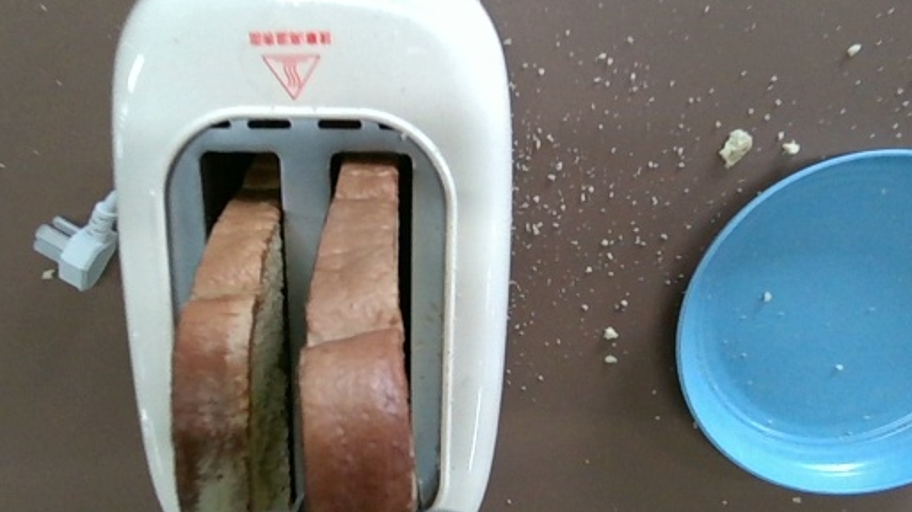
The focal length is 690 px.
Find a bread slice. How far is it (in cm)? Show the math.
Position in the image: (352, 361)
Edges: (298, 387), (406, 380)
Apparent span = sqrt((406 - 298)^2 + (387 - 380)^2) = 108 px
Physical span ≈ 1.9 cm
Distance = focal length * physical span / apparent span = 690 * 1.9 / 108 = 12.1 cm
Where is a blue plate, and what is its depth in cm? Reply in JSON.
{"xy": [825, 326], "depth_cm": 38.3}
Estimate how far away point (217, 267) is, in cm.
18.9
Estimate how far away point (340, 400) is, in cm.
11.9
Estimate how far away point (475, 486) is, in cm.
24.4
